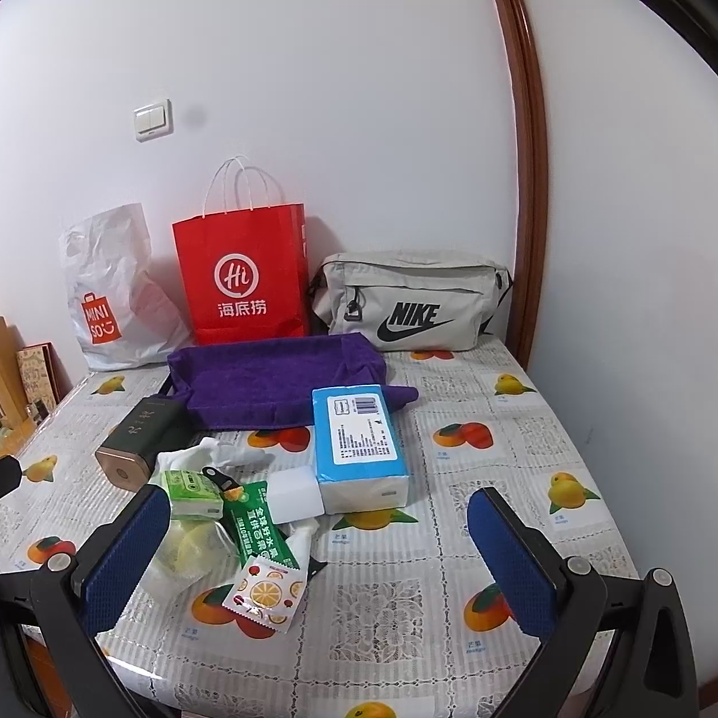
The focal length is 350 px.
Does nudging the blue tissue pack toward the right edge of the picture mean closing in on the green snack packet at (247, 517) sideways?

no

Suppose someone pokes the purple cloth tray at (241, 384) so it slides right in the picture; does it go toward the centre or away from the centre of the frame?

toward the centre

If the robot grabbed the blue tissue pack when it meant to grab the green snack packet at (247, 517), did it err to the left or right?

right

